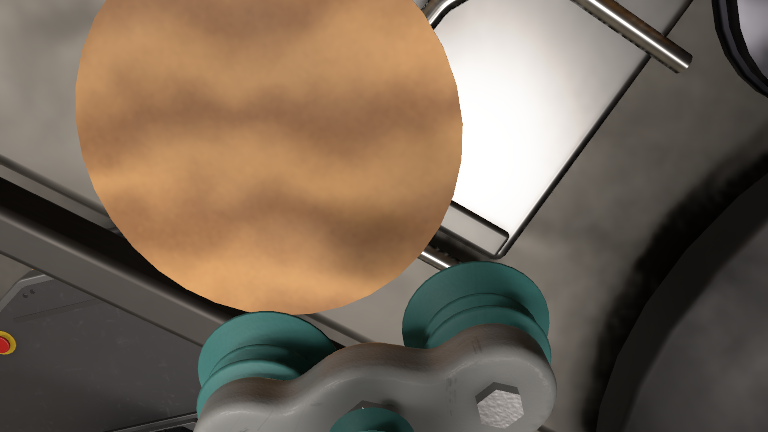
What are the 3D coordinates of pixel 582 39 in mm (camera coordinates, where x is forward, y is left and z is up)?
(263, -91, 81)

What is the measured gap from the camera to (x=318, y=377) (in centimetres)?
10.7

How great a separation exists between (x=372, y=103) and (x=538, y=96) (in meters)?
0.120

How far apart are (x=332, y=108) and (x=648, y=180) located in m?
0.197

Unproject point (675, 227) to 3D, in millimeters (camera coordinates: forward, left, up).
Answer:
(313, -159, -6)

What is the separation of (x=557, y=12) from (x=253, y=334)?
20.8 cm

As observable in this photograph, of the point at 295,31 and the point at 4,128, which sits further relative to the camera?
the point at 4,128

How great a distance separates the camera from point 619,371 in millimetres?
309

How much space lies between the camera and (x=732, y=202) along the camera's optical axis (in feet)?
0.924

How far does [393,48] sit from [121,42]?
87 mm

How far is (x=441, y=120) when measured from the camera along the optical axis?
0.598 ft

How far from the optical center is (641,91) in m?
0.286

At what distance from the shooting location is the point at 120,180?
199mm

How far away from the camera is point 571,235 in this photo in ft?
1.030

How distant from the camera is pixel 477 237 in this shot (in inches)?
11.48

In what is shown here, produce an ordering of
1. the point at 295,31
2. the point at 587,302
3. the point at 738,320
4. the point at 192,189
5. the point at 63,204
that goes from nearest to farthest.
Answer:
the point at 295,31 → the point at 192,189 → the point at 738,320 → the point at 587,302 → the point at 63,204

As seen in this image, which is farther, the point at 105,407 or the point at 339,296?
the point at 105,407

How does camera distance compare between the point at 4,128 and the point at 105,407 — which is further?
the point at 105,407

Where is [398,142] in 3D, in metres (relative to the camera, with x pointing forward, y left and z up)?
(0.186, -0.005, 0.024)

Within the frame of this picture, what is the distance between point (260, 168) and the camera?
0.193m

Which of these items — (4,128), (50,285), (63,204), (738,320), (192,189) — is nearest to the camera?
(192,189)

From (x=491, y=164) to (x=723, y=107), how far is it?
0.122 meters

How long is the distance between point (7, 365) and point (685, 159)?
1.116m
